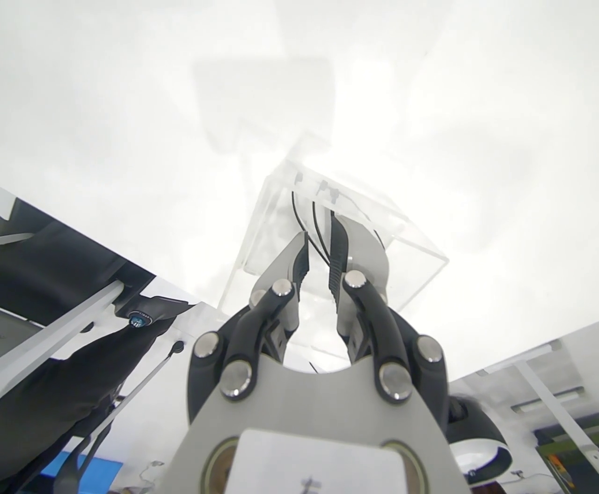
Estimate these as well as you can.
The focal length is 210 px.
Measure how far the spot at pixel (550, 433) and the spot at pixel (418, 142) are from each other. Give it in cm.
~294.1 centimetres.
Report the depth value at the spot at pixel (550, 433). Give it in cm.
~166.6 centimetres.
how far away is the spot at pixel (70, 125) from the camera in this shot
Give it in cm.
~11.0 centimetres.
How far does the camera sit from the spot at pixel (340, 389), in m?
~0.056 metres.
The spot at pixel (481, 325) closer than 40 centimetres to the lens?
Yep.
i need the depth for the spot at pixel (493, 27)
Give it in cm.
~9.3 centimetres.
